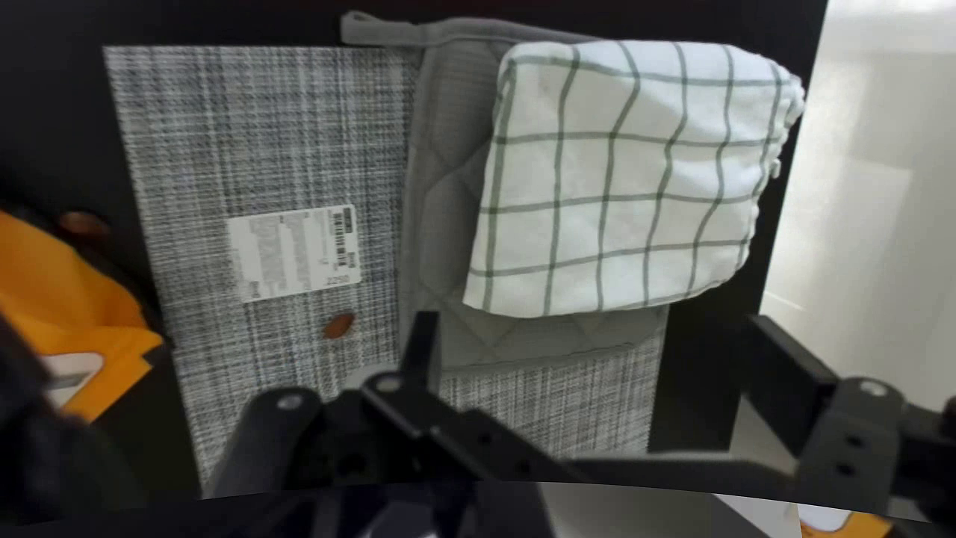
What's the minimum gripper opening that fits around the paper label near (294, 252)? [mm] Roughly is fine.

It measures about 43 millimeters.

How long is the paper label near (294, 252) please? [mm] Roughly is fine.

Looks like 60 millimeters.

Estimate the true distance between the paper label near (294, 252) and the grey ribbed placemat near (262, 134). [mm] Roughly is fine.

Roughly 59 millimeters in a straight line.

